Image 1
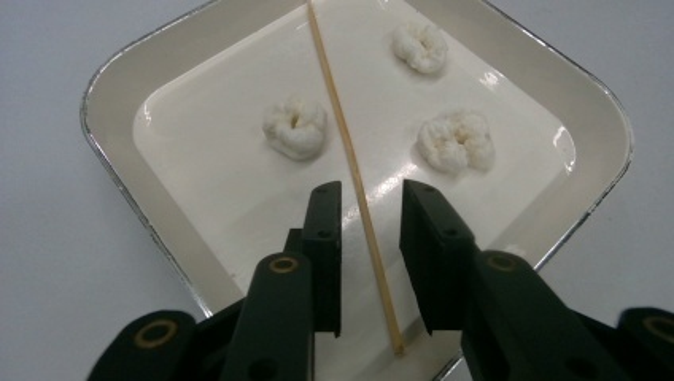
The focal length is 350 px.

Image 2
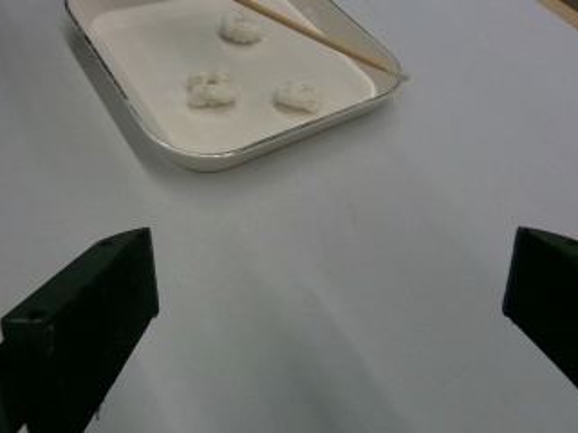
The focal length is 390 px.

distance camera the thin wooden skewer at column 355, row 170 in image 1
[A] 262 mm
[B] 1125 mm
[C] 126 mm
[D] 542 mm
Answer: C
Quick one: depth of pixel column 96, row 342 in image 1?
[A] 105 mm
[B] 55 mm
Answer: A
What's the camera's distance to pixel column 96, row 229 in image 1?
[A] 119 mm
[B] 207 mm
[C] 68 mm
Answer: A
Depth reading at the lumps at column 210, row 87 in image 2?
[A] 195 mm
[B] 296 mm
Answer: A
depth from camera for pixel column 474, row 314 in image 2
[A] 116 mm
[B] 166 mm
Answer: B
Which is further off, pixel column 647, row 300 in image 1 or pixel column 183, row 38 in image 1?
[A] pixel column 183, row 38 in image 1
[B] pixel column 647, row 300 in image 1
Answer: A
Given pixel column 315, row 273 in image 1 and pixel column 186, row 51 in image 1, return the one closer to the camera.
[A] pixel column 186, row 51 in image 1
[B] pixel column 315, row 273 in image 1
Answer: B
